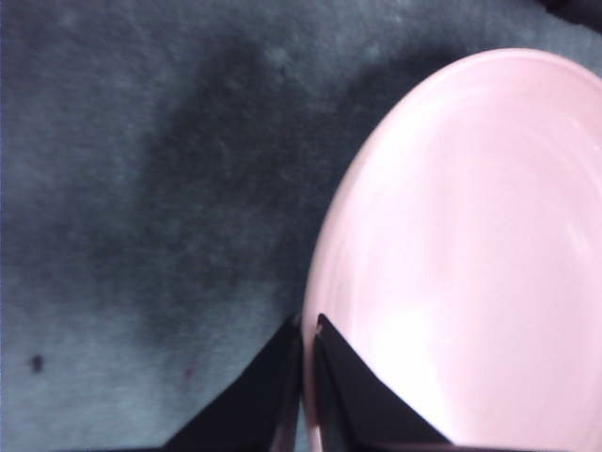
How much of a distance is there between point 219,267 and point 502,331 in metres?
0.116

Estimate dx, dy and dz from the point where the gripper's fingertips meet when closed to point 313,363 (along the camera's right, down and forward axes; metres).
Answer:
(0.000, 0.004, -0.020)

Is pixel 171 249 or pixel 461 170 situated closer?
pixel 171 249

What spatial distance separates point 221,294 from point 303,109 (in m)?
0.074

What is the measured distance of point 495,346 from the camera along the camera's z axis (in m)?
0.171

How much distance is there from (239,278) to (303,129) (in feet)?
0.198

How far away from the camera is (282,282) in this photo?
15.6 cm

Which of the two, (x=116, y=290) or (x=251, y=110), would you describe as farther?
(x=251, y=110)

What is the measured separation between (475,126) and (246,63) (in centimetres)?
8.8

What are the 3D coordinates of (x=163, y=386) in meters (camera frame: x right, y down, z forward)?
(-0.046, 0.051, 0.136)

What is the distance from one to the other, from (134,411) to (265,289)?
5.5 centimetres

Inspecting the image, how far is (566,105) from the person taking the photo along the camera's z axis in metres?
0.175

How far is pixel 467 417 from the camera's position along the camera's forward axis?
162 mm

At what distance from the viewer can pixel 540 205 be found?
18.4 centimetres

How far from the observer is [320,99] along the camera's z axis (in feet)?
0.540

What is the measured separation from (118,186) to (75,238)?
0.019 meters

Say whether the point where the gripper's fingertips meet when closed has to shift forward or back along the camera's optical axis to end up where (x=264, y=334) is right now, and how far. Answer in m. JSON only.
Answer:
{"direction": "forward", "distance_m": 0.029}

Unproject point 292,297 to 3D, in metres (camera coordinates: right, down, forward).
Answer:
(-0.006, 0.026, 0.158)

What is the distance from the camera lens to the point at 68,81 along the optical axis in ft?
0.412

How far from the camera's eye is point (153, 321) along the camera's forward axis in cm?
13.5

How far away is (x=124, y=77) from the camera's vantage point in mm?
133

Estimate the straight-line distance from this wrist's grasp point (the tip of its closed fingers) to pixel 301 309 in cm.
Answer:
3.6

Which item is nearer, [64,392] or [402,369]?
[64,392]

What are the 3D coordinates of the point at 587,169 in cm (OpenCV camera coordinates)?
(12.4, -2.5, 19.1)

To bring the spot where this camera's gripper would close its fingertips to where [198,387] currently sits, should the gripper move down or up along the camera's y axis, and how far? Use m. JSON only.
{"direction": "down", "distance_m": 0.023}
